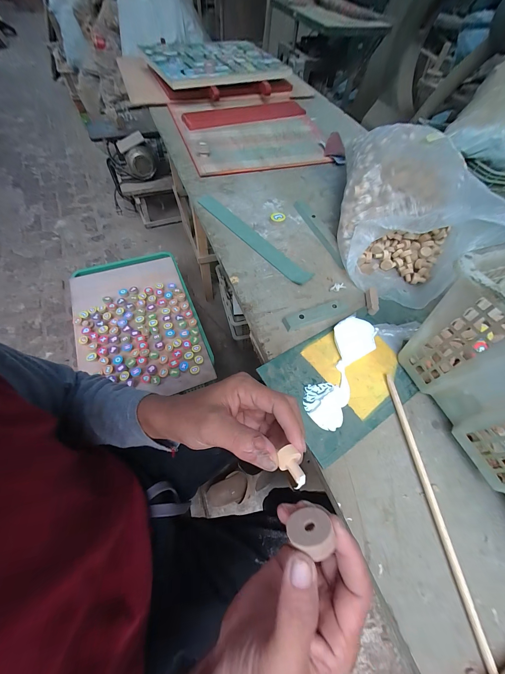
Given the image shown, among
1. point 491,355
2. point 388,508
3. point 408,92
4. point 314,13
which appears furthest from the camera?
point 408,92

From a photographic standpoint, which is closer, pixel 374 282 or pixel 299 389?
pixel 299 389

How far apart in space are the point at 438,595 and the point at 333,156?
81.1cm

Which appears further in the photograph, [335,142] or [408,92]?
[408,92]

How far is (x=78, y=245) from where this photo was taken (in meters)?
1.467

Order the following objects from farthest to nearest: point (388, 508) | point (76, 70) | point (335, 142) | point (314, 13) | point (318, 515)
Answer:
point (76, 70)
point (314, 13)
point (335, 142)
point (388, 508)
point (318, 515)

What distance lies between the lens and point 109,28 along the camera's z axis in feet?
4.131

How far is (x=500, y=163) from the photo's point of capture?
31.25 inches

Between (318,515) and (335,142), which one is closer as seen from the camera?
(318,515)

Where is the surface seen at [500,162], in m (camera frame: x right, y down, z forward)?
(0.809, -0.568, 0.793)

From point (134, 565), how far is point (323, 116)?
110.9 centimetres

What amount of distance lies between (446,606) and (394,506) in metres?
0.084

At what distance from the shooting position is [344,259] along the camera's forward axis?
0.427 m

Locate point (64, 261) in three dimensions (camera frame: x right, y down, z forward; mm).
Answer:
(-1070, -432, 1383)

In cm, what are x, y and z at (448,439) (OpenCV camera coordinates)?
(25.4, 13.2, 31.4)

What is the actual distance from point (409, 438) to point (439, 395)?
0.229ft

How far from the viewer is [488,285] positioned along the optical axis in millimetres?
212

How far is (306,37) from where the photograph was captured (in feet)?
4.058

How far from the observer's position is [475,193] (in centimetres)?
33.4

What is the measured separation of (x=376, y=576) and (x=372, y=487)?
77 millimetres

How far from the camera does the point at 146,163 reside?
1315mm

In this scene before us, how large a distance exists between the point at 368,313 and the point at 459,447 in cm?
21.4

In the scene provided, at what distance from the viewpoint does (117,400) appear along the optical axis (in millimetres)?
284
